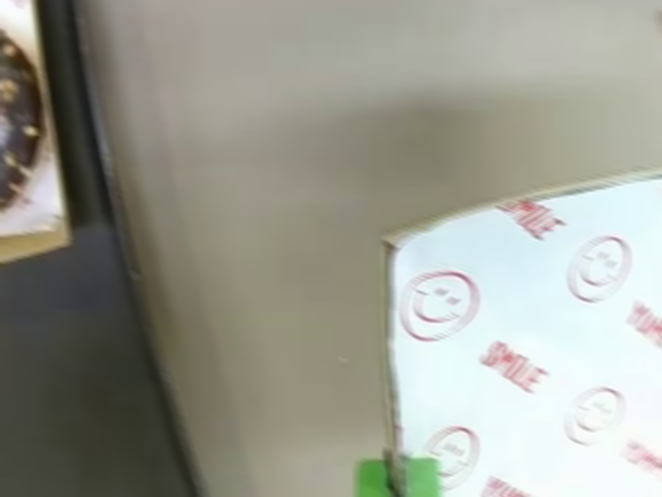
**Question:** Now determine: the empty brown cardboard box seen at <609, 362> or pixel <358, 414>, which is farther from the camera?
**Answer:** Pixel <358, 414>

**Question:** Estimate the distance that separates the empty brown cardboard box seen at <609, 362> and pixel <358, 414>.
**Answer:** 20.1 centimetres

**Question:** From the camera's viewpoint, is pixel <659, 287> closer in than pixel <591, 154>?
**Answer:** Yes

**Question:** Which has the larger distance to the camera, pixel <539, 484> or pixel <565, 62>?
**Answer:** Pixel <565, 62>

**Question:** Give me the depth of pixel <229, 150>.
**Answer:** 31.8 centimetres

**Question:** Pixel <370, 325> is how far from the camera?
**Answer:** 33.8 centimetres

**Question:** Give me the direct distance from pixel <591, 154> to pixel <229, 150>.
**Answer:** 16.6 centimetres

